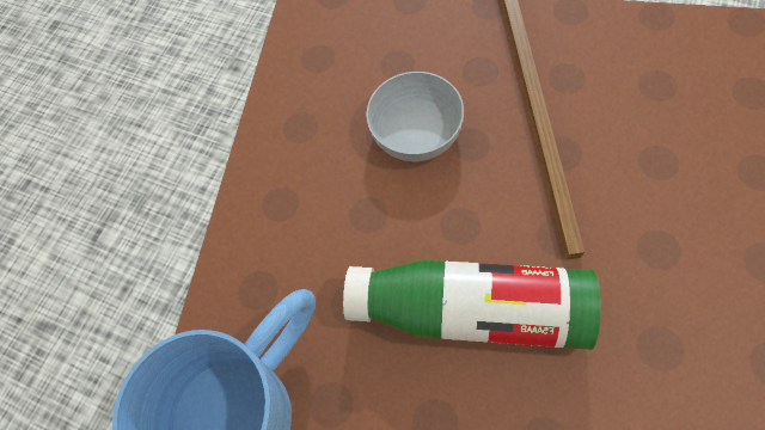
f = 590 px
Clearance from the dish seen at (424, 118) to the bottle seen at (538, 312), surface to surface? Approx. 7 cm.
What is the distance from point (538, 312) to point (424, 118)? Approx. 16 cm.
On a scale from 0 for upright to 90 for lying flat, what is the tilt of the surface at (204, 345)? Approx. 4°.
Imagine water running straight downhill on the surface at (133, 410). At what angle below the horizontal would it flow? Approx. 86°.
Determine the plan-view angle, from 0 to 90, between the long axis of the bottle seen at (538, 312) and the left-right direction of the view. Approx. 5°.
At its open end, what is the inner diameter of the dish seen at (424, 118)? Approx. 6 cm.
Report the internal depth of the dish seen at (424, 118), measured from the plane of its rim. Approx. 2 cm.
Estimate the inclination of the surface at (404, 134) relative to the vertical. Approx. 90°.
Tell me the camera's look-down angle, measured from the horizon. Approx. 66°.
